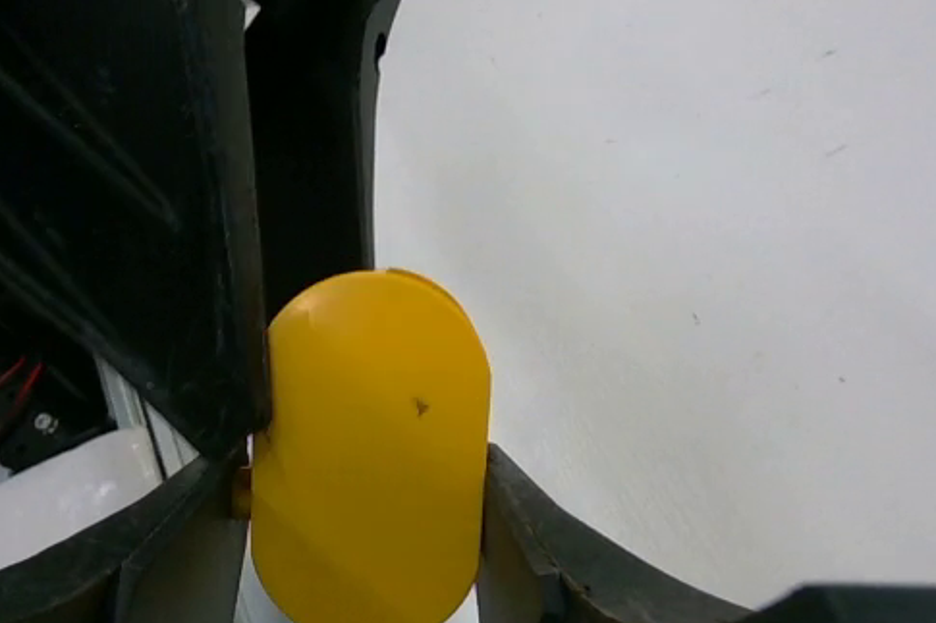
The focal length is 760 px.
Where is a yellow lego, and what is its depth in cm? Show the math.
Location: (373, 461)
Edge pixels: (253, 449), (486, 468)
Apparent span = √((486 - 253)² + (468 - 449)²) = 234 px
Actual span ≈ 3.8 cm
Distance = focal length × actual span / apparent span = 760 × 3.8 / 234 = 12.3 cm
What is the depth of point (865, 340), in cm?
39.4
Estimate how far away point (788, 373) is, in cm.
39.2
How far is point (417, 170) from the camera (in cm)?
50.7
